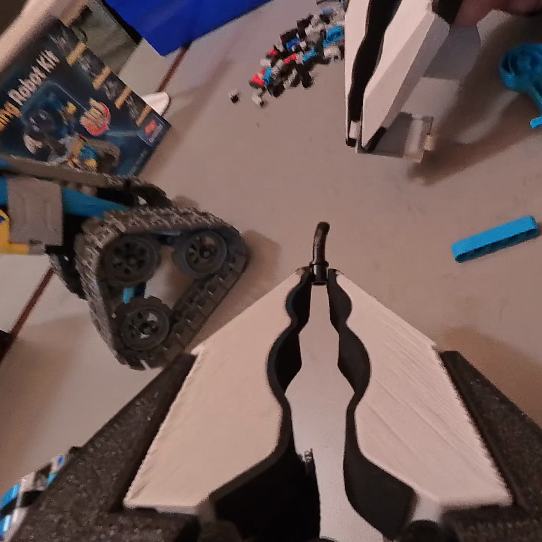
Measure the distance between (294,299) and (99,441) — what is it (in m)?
0.061

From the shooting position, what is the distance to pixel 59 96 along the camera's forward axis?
426mm

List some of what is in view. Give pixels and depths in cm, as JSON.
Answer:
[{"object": "tracked blue-and-grey robot model", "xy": [140, 265], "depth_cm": 25.9}, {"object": "blue beam", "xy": [495, 239], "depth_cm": 17.8}, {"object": "grey table", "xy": [365, 199], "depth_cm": 25.2}]

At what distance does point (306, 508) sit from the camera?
167 mm

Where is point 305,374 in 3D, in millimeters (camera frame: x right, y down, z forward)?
(20, 58, 208)

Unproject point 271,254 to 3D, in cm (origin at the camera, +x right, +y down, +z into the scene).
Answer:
(0.4, -0.8, 27.6)

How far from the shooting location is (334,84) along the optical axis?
34.3 centimetres

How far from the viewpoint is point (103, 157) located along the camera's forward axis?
0.448m

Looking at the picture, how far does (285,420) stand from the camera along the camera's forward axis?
0.246ft

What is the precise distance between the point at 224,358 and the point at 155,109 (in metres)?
0.501

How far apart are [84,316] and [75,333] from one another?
0.052 ft

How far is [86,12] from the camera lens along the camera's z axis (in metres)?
4.126

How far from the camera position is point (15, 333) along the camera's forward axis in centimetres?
43.4

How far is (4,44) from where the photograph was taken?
0.395m

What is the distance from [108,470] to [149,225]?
182 mm
